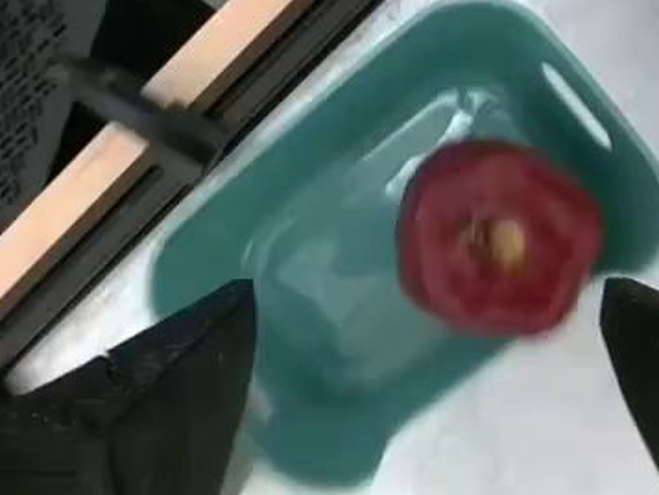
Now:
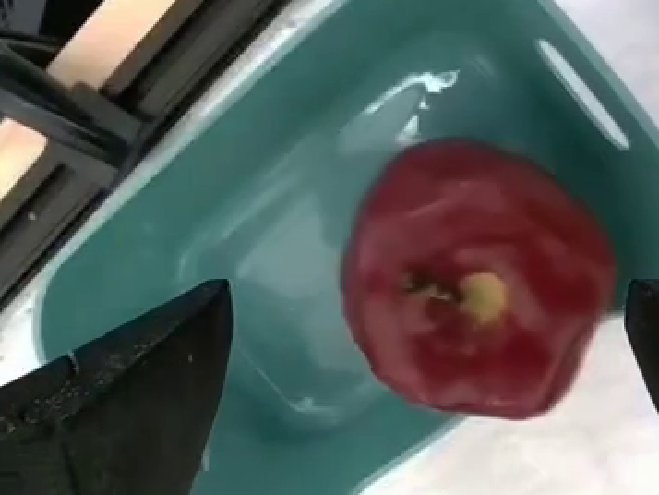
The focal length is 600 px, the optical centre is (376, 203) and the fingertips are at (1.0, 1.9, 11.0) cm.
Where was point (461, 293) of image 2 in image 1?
[492, 239]
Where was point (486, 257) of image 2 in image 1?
[511, 210]
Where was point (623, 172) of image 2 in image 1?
[609, 170]
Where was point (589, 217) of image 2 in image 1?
[584, 189]
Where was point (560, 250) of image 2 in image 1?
[563, 208]
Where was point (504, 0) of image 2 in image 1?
[518, 38]
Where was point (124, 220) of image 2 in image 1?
[215, 206]
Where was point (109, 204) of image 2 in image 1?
[198, 195]
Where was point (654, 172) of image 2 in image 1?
[632, 166]
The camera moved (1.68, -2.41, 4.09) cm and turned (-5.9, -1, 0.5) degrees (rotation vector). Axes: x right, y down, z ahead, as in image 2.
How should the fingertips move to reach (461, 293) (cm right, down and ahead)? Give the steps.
Same point in image 1: (492, 239)
Lens distortion: small
Without the rotation = (492, 239) rotated by (5.9, 1, -0.5) degrees = (503, 176)
Shift in y = 176 - 293 = -117 px
Pixels from centre = 176 - 203 = -27 px
Depth = (focal length * move down - pixels from centre * move ahead) / shift = (600 * (-2.41) - (-27) * 4.09) / (-117) = (-1446 - (-110.43)) / (-117) = -1335.57 / (-117) = 11.4 cm
Right of the camera = (x - centre x) * depth / focal length = (461 - 376) * 11.4 / 600 = 1.6 cm
Down from the camera = (y - centre y) * depth / focal length = (293 - 203) * 11.4 / 600 = 1.7 cm
From the fingertips = (right, down, depth) - fingertips = (1.6, 1.7, 11.4) - (1.0, 1.9, 11.0) = (0.6, -0.2, 0.4) cm
Is that point where the fingertips would close? maybe
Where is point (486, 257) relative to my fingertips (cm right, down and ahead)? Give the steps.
Same point in image 1: (511, 210)
Lens distortion: small
Without the rotation = (511, 210) rotated by (5.9, 1, -0.5) degrees = (522, 147)
Shift in y = 147 - 257 = -110 px
Pixels from centre = 147 - 203 = -56 px
Depth = (focal length * move down - pixels from centre * move ahead) / shift = (600 * (-2.41) - (-56) * 4.09) / (-110) = (-1446 - (-229.04)) / (-110) = -1216.96 / (-110) = 11.1 cm
Right of the camera = (x - centre x) * depth / focal length = (486 - 376) * 11.1 / 600 = 2.0 cm
Down from the camera = (y - centre y) * depth / focal length = (257 - 203) * 11.1 / 600 = 1.0 cm
From the fingertips = (right, down, depth) - fingertips = (2.0, 1.0, 11.1) - (1.0, 1.9, 11.0) = (1.0, -0.9, 0.1) cm
Is that point where the fingertips would close? yes
